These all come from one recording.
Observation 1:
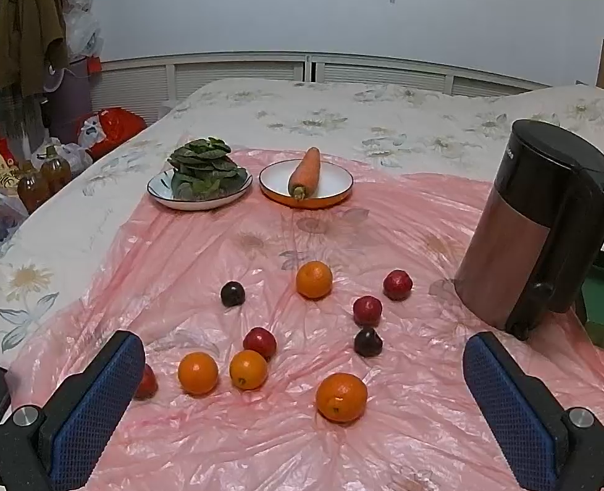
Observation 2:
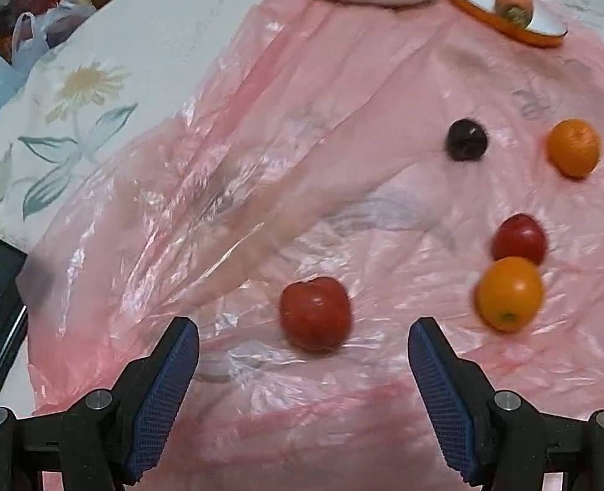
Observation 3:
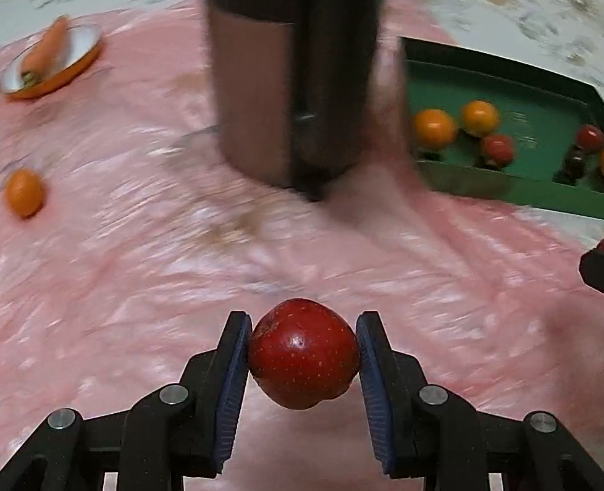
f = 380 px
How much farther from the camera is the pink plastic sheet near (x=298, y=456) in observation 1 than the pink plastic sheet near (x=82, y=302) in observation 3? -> 1.4 inches.
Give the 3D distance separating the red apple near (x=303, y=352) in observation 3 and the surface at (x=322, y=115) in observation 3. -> ~5.4 inches.
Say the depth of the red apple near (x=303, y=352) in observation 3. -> ~3.9 inches.
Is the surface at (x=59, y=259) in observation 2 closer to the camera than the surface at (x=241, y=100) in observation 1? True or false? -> True.
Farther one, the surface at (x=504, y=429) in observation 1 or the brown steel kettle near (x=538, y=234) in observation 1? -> The brown steel kettle near (x=538, y=234) in observation 1.
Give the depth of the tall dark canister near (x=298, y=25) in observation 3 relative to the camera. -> ~7.4 inches.
